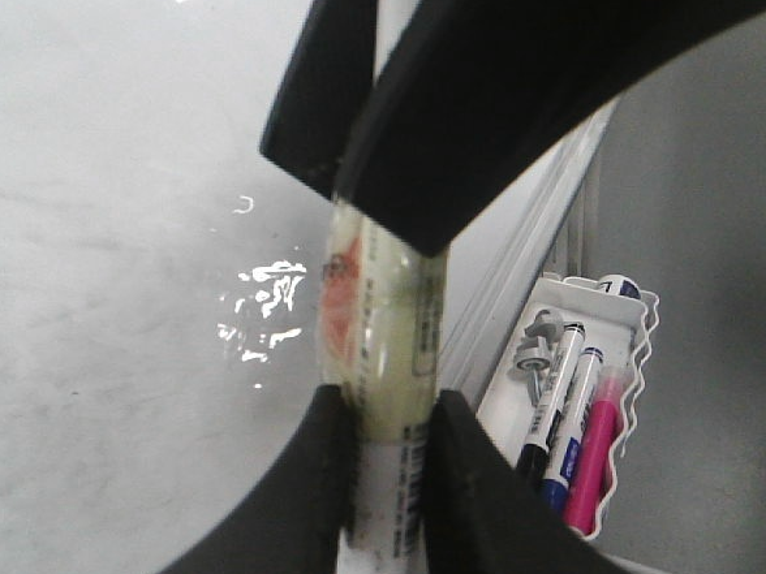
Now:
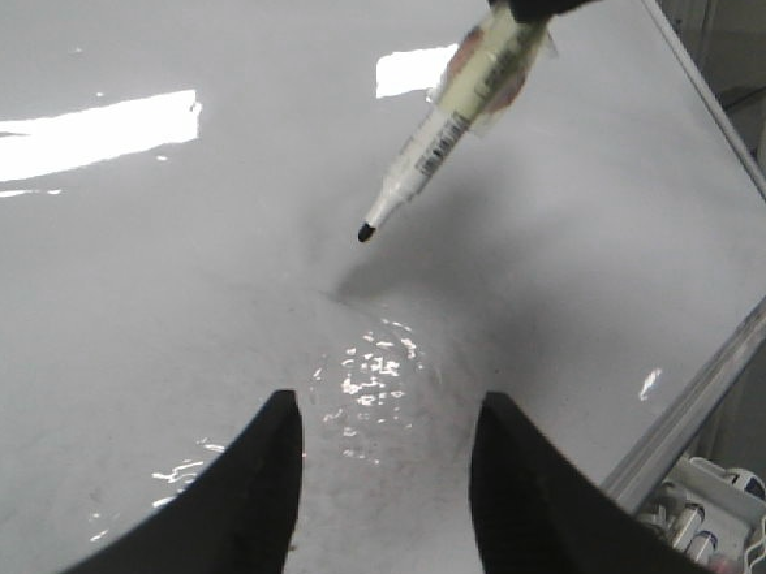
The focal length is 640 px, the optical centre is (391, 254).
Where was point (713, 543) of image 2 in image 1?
[599, 357]
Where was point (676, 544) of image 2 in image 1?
[563, 372]
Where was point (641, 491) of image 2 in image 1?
[499, 331]
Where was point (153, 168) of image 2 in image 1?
out of view
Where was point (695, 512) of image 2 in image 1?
[575, 332]
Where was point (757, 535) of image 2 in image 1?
[640, 336]
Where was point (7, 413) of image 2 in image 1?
out of view
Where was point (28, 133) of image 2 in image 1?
out of view
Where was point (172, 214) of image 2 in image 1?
out of view
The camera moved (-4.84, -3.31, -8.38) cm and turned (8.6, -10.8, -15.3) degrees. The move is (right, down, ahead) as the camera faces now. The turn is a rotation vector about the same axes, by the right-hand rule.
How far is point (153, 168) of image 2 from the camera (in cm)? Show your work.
Same point in image 1: out of view, so can't triangulate
Depth by eye ≈ 22.6 cm
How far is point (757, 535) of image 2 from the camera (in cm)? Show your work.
Same point in image 1: (640, 336)
Lens distortion: small
With the camera's turn undone = (640, 336) rotated by (-8.6, 10.8, 15.3) degrees = (755, 539)
Disparity in y = 539 − 535 = 4 px, too small to triangulate
Depth by eye ≈ 49.5 cm
